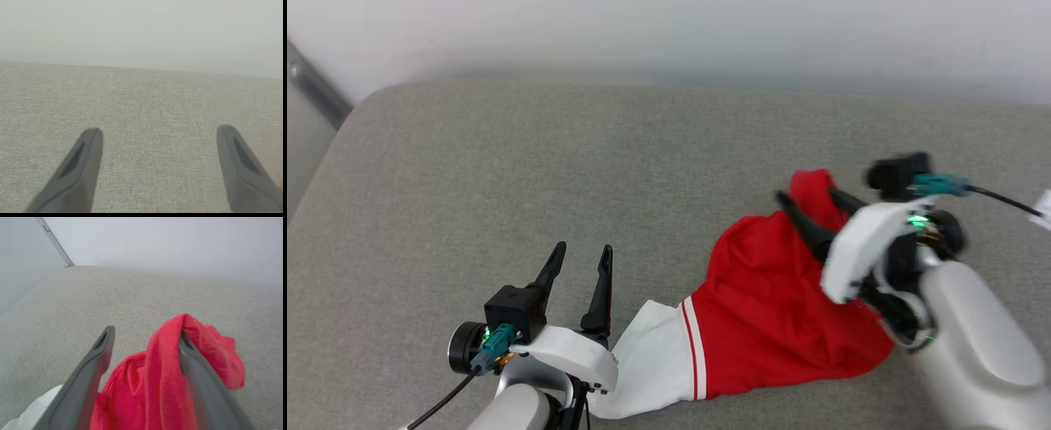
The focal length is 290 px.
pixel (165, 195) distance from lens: 23.2 cm
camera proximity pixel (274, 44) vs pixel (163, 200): Pixel (163, 200)
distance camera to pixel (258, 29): 56.7 cm
